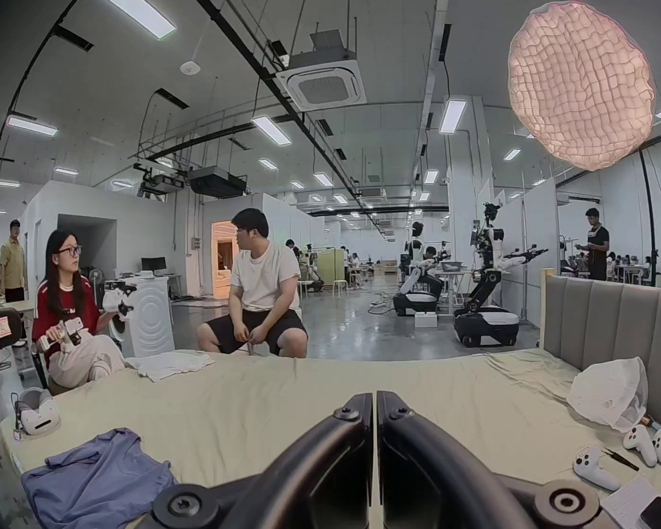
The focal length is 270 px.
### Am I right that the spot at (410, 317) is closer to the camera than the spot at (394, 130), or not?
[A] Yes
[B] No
A

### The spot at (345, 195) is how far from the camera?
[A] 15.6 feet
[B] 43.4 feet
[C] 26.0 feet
C

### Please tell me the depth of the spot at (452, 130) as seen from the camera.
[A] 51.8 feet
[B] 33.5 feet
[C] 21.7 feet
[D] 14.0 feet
D

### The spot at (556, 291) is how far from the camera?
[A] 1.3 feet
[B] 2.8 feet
B

